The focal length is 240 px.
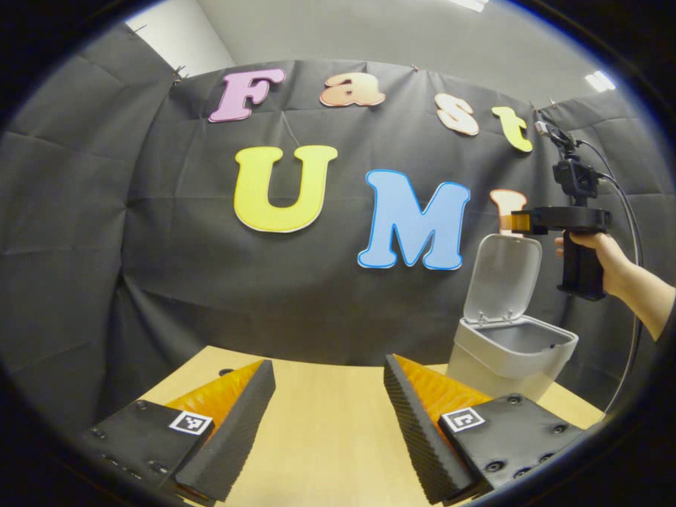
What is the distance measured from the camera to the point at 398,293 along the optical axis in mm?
613

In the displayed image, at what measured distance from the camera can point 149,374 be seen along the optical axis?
0.60 m

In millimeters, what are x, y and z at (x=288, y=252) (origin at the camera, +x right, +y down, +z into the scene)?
(-127, -3, 602)

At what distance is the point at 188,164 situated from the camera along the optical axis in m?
0.59

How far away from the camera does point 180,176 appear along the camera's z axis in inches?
23.27

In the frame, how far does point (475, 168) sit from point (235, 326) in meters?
0.88

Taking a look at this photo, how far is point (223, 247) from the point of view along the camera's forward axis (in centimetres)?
59.9

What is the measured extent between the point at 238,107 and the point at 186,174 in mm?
298

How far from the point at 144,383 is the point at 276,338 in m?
0.71

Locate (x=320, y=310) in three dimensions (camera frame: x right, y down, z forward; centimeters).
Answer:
(-4.5, 17.0, 61.0)

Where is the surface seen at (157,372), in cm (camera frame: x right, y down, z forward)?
(-67.2, 50.8, 60.3)

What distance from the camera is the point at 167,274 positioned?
598 millimetres

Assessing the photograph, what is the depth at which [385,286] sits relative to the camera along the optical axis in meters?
0.61

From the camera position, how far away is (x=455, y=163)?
0.60 meters

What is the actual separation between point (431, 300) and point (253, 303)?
486 millimetres

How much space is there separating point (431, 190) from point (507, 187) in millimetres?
275

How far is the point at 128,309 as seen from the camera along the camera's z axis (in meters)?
0.59

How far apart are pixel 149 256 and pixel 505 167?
1182 mm
